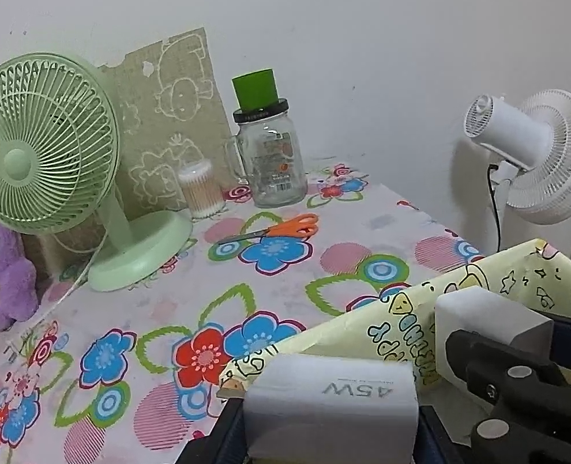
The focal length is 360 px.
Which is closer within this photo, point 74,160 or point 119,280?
point 74,160

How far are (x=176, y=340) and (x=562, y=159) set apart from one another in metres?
0.652

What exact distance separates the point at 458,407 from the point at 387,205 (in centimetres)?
29.8

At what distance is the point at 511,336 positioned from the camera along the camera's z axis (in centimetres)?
9.6

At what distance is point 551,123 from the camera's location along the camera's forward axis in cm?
51.5

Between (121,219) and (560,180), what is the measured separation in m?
0.697

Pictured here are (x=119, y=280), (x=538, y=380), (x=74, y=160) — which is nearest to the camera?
(x=538, y=380)

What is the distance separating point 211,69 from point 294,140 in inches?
7.77

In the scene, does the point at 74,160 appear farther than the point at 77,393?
Yes

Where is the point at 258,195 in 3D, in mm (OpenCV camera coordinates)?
(-38, -51, 490)

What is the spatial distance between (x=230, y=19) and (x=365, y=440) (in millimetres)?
580

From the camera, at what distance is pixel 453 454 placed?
0.068 metres

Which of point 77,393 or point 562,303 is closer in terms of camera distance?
point 562,303

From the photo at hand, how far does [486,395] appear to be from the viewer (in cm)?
8.6

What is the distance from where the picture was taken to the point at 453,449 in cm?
7.1

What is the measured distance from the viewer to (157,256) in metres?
0.445

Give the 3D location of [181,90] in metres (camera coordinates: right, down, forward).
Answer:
(-0.165, -0.231, 0.518)

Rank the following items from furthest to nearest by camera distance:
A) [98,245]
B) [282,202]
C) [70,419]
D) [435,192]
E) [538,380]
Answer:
[435,192]
[98,245]
[282,202]
[70,419]
[538,380]

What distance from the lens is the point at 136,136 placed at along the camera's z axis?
0.525 m

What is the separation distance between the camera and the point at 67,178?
1.058 ft

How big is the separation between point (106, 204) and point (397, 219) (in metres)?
0.371

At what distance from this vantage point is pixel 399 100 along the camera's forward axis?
0.628m

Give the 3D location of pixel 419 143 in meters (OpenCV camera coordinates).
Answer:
(0.263, -0.193, 0.679)
